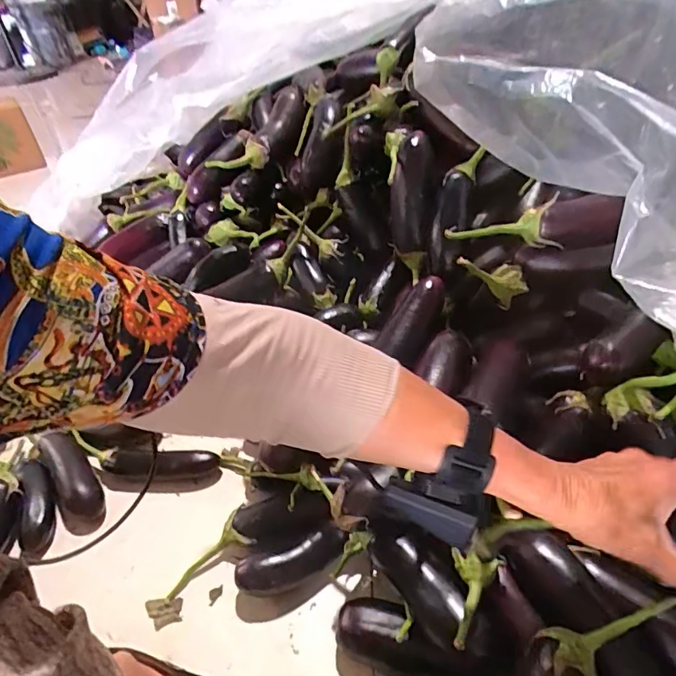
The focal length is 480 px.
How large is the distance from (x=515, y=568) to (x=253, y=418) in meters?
0.34

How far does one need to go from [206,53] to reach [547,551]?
1.19 m

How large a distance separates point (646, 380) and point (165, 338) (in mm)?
437

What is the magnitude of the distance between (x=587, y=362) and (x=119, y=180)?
1016 millimetres

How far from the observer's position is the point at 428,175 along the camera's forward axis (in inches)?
26.96

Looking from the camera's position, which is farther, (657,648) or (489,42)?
(489,42)

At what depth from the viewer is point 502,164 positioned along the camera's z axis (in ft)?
2.18

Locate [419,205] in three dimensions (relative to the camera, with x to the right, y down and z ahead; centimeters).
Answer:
(12.4, -20.1, 72.0)

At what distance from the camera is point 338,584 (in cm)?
58.3

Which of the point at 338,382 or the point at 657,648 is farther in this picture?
the point at 657,648

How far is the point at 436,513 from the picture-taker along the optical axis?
1.142 feet

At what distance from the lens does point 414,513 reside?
352mm

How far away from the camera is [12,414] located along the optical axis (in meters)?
0.22

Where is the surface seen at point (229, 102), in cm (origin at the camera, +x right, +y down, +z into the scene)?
(-23.1, -50.4, 101.9)

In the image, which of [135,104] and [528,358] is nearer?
[528,358]

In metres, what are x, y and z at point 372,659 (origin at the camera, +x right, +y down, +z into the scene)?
(0.036, 0.331, 0.490)

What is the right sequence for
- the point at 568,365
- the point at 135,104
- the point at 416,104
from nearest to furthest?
the point at 568,365
the point at 416,104
the point at 135,104

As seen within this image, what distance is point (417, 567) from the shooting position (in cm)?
49.0

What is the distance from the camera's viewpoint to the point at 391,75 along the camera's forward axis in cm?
79.0

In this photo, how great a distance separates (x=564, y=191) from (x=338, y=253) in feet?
1.06

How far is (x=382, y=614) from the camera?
1.646 feet

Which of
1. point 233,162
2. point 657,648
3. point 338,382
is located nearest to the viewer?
point 338,382

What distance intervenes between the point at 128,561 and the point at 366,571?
305 mm
